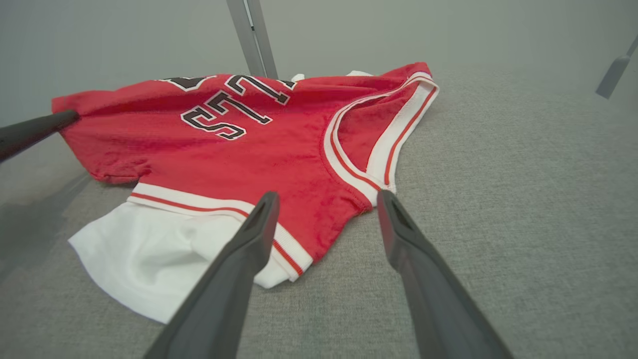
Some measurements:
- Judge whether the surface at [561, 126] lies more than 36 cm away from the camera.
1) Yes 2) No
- 2) No
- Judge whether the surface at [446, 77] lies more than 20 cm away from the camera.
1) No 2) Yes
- 2) Yes
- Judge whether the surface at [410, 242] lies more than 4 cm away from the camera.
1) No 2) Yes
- 2) Yes
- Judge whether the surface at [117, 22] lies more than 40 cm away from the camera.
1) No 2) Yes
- 2) Yes
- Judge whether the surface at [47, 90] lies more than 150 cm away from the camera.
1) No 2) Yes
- 1) No
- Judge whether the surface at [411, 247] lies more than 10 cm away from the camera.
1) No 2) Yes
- 1) No
